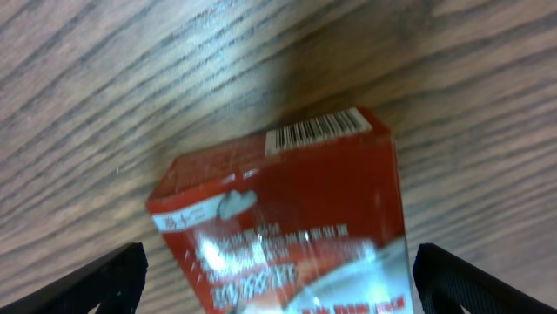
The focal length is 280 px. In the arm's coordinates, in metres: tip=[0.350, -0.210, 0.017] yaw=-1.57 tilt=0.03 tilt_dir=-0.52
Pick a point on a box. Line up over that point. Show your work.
Box: pixel (273, 205)
Where the gripper would land: (275, 259)
Error right in the picture ≈ 0.000 m
Error up in the picture ≈ 0.025 m
Picture right, in the arm's axes = (cos(yaw), sin(yaw)) = (cos(-1.57), sin(-1.57)) = (0.001, -1.000)
Picture up, in the arm's axes = (-sin(yaw), cos(yaw)) = (1.000, 0.001)
Move = error right × picture right + error up × picture up = 0.000 × (0.001, -1.000) + 0.025 × (1.000, 0.001) = (0.025, 0.000) m
Goal = tip + move = (0.350, -0.210) + (0.025, 0.000) = (0.375, -0.210) m
Length of the move = √(0.025² + 0.000²) = 0.025 m
Lined up before the move (within 0.02 m)? 0.025 ≥ 0.02, so no
